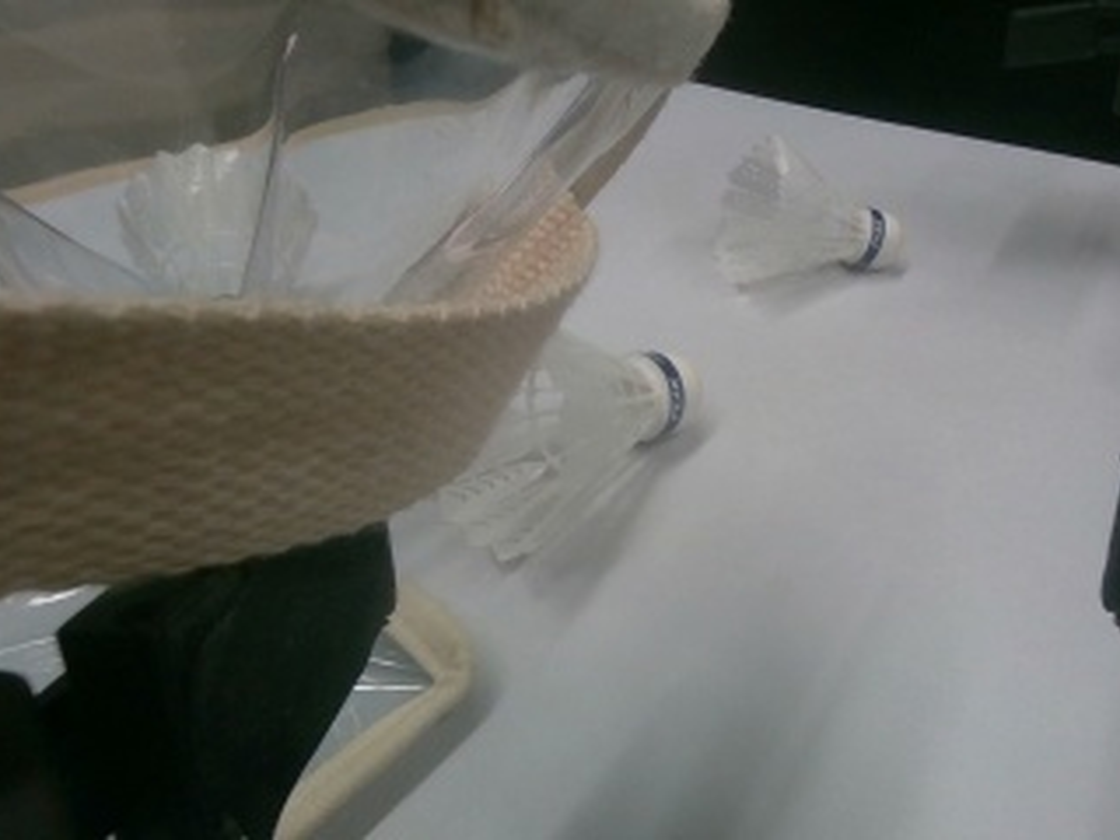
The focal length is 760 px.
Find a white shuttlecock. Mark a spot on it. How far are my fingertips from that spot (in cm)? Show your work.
Where the fingertips would meet: pixel (734, 470), depth ~ 11.4 cm
White shuttlecock: pixel (600, 404), depth ~ 18.6 cm
Ahead = object depth - fingertip depth = 18.6 - 11.4 = 7.2 cm
Right of the fingertips ~ -2.7 cm
Down from the fingertips ~ -1.1 cm
Total distance = sqrt(ahead**2 + right**2 + down**2) = sqrt(7.2**2 + (-2.7)**2 + (-1.1)**2) = 7.8 cm
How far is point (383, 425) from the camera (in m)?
0.070
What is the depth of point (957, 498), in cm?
22.2
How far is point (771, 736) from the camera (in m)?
0.157
